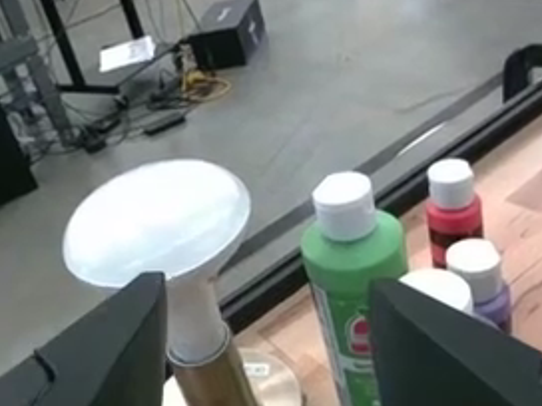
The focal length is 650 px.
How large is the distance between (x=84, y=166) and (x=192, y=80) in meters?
0.76

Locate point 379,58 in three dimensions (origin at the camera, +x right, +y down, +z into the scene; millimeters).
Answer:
(489, -662, 3002)

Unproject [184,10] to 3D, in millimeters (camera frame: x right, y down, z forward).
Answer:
(-562, -1235, 4087)

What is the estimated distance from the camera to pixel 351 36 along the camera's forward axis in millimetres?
3288

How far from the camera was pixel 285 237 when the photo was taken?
2024 mm

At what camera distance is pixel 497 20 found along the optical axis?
3.06m

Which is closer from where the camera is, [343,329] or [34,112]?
[343,329]

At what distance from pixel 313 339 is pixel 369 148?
6.404ft

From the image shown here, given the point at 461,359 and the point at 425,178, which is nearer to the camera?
the point at 461,359

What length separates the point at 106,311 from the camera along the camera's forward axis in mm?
88

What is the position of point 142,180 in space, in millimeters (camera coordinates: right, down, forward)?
(-66, -12, 325)

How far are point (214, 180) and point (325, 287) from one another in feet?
0.25

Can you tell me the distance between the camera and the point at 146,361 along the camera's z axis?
8.6cm

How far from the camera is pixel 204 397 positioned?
35.9cm

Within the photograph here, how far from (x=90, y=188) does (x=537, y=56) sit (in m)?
2.15

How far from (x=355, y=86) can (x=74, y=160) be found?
128.0 centimetres

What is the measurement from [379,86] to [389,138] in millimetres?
461

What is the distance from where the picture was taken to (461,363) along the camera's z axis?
0.253 ft

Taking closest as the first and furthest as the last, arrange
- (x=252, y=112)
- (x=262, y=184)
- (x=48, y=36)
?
(x=262, y=184) < (x=252, y=112) < (x=48, y=36)

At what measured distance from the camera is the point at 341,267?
299 millimetres

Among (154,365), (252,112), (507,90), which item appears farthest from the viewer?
(252,112)

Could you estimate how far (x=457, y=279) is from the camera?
235mm

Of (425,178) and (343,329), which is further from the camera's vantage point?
(425,178)
